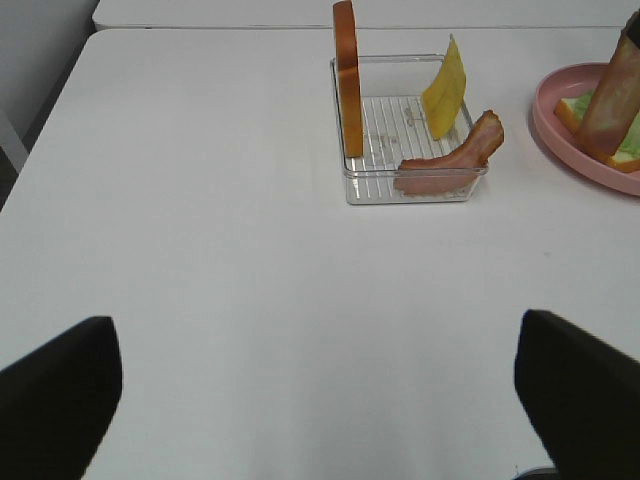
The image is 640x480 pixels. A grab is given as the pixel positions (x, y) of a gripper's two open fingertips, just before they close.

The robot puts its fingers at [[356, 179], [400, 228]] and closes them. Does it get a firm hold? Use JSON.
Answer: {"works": false, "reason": "off_balance"}

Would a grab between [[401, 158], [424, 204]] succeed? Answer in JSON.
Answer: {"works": true}

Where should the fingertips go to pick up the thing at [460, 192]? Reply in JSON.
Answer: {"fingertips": [[398, 159], [446, 204]]}

